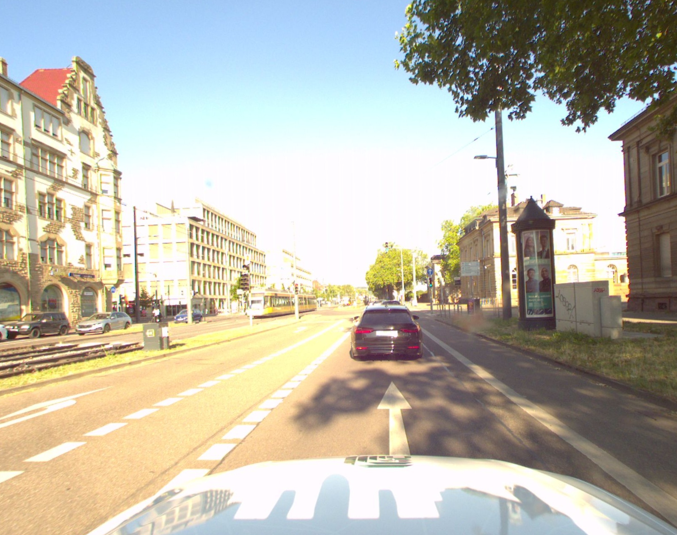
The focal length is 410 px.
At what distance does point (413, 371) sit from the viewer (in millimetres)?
8397

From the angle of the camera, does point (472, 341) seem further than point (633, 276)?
No

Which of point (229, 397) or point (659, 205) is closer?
point (229, 397)

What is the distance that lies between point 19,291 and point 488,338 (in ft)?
112

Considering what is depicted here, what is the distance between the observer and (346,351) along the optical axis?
12198 mm

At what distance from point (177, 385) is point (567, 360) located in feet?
26.2

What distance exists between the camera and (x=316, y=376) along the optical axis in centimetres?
821

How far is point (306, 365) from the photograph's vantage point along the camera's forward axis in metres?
9.67

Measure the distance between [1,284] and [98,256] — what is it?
9.91 m

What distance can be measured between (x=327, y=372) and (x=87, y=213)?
39.9 meters

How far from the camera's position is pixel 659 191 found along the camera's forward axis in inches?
762

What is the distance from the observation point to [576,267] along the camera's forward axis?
4731 centimetres

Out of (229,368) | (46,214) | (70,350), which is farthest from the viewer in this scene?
(46,214)

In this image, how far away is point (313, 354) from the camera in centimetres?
1172

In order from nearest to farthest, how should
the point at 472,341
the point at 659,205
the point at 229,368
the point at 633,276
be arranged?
1. the point at 229,368
2. the point at 472,341
3. the point at 659,205
4. the point at 633,276

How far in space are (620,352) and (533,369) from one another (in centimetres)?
203

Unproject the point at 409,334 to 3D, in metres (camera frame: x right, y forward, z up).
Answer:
(1.76, 9.76, -1.62)

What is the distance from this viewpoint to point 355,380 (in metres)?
7.57

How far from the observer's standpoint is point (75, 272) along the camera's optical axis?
3820 centimetres

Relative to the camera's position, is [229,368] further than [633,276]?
No

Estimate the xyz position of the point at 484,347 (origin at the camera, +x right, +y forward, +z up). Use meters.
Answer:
(4.48, 12.08, -2.41)

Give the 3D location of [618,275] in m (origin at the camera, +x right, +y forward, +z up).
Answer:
(37.53, 51.99, -1.09)

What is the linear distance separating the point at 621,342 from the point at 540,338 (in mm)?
2276
